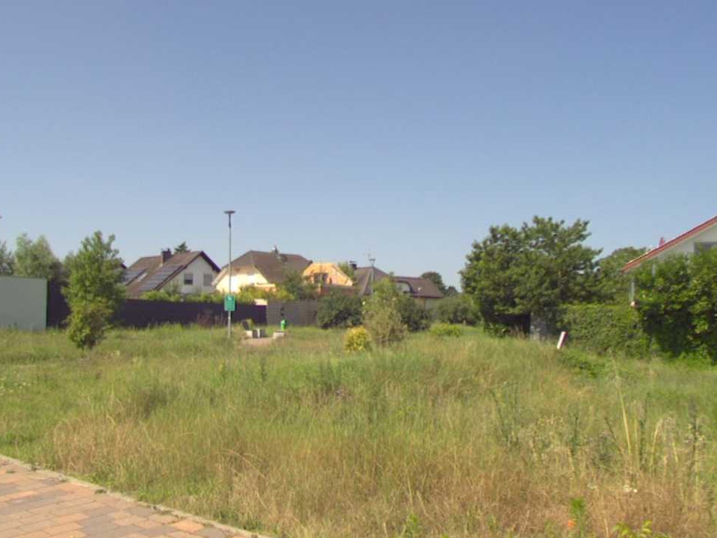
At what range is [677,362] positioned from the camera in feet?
120

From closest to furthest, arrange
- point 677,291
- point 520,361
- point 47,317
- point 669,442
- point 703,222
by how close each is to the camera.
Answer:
1. point 669,442
2. point 520,361
3. point 47,317
4. point 677,291
5. point 703,222

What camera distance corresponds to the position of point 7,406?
919cm

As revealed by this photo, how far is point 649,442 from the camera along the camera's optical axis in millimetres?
12712

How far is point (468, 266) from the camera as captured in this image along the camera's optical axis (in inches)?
1696

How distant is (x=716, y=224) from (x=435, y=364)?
36.7 m

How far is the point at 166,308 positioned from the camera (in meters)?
41.0

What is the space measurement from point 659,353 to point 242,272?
1903 inches

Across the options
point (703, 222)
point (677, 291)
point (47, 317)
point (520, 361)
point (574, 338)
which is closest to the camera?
point (520, 361)

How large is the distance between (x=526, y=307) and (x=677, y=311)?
654cm

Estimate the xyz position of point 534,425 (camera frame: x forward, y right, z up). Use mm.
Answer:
(13847, 3078, -2729)

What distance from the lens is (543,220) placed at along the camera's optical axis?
41086 millimetres

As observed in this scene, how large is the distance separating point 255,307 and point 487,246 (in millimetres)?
16600

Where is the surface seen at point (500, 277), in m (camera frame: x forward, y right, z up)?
(40.20, 7.21, -0.47)

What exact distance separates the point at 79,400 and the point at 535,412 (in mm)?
8932

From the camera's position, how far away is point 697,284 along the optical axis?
35.7 meters

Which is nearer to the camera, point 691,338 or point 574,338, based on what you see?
point 691,338

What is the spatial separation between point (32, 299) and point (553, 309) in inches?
1008

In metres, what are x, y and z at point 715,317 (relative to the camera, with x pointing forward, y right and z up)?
(36.03, 15.71, -2.14)

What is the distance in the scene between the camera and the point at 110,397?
10.2 metres

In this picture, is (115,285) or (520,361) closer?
(520,361)

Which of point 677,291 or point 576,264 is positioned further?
point 576,264

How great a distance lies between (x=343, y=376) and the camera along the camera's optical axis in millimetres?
13564
